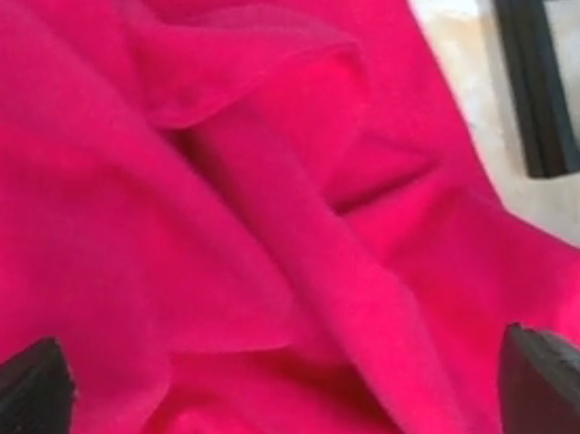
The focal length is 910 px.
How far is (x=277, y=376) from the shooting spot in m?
0.264

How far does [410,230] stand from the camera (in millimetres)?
295

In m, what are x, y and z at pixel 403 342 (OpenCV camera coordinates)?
(0.029, 0.032, 0.235)

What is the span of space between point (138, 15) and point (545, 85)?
150 millimetres

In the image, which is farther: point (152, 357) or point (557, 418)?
point (152, 357)

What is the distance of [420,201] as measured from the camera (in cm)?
29.8

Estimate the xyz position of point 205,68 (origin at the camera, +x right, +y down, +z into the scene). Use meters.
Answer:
(-0.021, -0.036, 0.225)

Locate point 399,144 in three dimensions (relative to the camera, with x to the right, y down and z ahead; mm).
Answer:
(37, -24, 304)

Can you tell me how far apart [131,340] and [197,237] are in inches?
1.13

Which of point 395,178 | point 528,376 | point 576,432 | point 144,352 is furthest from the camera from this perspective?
point 395,178

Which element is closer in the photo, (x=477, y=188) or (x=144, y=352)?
(x=144, y=352)

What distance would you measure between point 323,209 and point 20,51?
0.268ft

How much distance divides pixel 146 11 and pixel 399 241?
0.109 m

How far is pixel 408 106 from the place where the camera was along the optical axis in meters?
0.307

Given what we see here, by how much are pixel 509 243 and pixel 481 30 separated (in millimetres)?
84

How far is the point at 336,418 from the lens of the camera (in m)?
0.266

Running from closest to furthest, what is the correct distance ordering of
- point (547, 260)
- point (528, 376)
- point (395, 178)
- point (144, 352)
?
point (528, 376), point (144, 352), point (547, 260), point (395, 178)

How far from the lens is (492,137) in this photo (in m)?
0.324

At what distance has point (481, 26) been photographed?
32.4 centimetres

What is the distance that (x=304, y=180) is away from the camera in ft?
0.756

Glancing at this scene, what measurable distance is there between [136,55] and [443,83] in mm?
128

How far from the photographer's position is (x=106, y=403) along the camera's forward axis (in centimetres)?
21.2

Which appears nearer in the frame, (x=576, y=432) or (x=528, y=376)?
(x=576, y=432)
